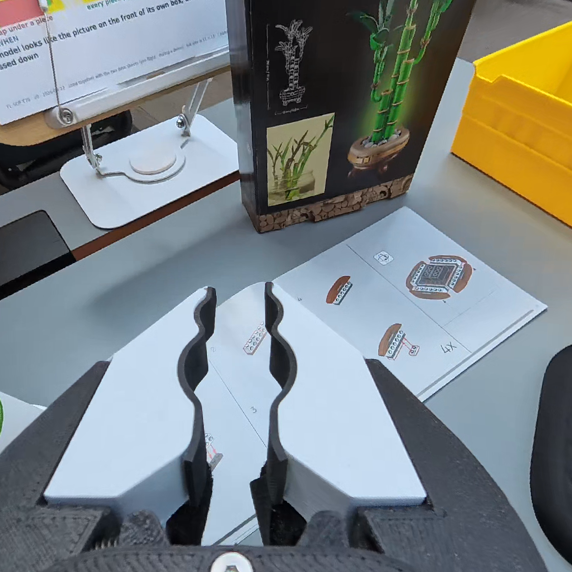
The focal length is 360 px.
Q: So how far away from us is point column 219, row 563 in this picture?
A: It's 0.047 m away.
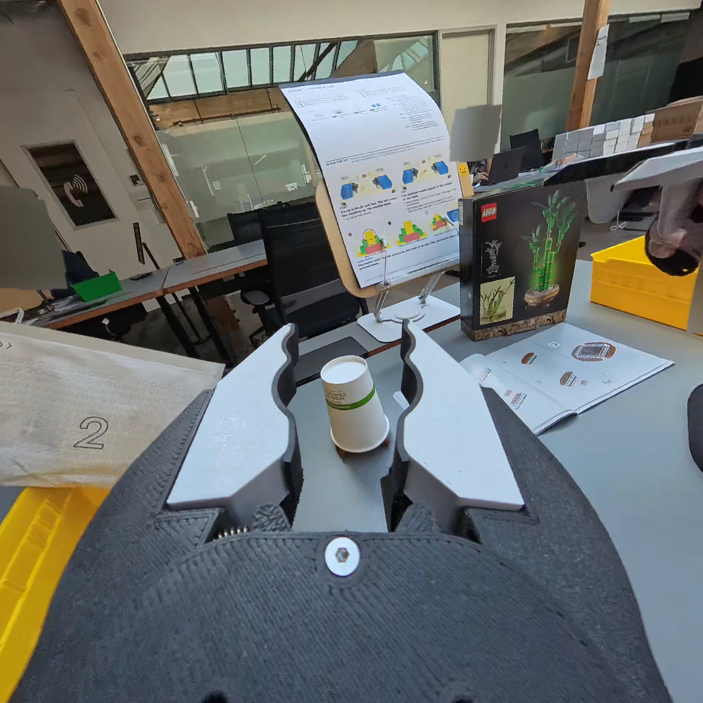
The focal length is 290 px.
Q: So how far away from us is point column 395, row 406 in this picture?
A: It's 0.486 m away.
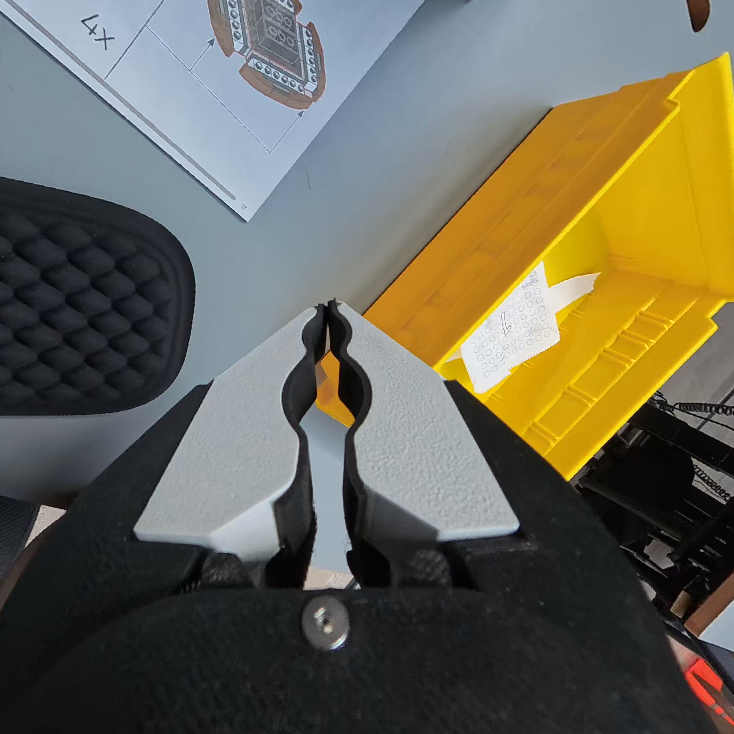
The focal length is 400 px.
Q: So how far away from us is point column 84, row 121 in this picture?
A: It's 0.180 m away.
